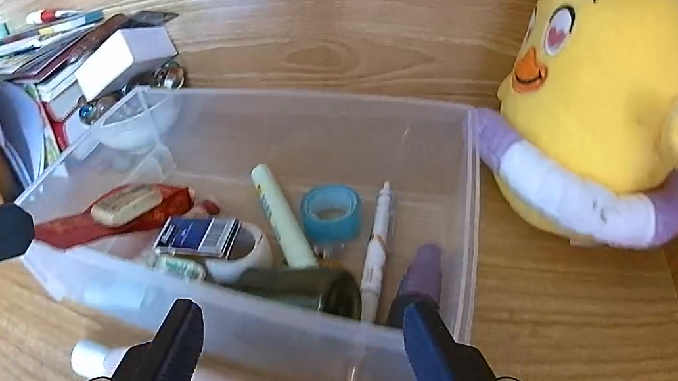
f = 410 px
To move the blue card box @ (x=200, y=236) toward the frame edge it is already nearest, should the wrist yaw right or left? right
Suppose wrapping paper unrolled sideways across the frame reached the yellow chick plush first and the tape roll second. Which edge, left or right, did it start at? right
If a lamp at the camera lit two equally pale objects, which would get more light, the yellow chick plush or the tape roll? the yellow chick plush
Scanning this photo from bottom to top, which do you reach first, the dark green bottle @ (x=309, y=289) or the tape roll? the dark green bottle
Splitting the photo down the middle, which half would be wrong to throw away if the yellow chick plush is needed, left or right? right
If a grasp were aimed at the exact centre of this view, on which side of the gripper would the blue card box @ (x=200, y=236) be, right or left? left
